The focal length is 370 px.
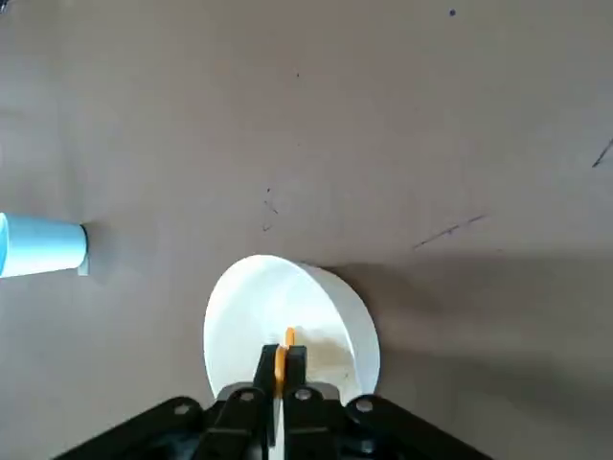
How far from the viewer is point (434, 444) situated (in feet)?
0.28

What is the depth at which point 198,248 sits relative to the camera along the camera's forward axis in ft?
1.07

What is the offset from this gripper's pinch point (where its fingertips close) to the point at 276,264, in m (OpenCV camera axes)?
(-0.010, -0.036, 0.061)

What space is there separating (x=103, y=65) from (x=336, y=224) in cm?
38.2

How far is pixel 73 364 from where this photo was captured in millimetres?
508

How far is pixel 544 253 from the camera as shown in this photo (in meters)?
0.17

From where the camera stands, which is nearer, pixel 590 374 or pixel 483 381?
pixel 590 374

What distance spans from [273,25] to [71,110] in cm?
37.8

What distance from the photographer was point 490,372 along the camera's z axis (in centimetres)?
18.0

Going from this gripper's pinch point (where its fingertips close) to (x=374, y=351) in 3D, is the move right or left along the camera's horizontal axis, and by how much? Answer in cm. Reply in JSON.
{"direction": "right", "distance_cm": 4.6}

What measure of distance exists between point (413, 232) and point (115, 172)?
36.0 centimetres

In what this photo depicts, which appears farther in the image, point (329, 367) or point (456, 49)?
point (329, 367)

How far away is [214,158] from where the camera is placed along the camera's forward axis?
310mm

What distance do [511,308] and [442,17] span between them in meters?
0.15

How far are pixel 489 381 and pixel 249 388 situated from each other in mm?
130

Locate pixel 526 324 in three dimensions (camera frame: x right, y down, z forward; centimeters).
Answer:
(10.1, 4.3, 17.1)

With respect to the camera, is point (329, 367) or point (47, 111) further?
point (47, 111)

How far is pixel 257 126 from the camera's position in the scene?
278 millimetres

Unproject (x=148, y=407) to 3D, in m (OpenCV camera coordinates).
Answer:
(-0.165, 0.183, 0.382)

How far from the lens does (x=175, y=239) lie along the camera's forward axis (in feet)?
1.14

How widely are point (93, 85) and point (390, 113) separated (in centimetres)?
41.4

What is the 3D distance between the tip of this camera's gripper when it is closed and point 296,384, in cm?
3.7

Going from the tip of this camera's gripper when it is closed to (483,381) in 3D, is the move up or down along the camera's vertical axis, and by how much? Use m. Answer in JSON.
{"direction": "down", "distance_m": 0.020}

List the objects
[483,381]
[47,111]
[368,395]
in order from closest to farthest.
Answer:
[368,395] → [483,381] → [47,111]

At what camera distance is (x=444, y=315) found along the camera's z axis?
0.636 feet

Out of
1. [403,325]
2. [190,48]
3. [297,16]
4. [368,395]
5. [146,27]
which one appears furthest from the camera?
[146,27]

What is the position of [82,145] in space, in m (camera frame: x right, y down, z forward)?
(-0.292, -0.112, 0.477)
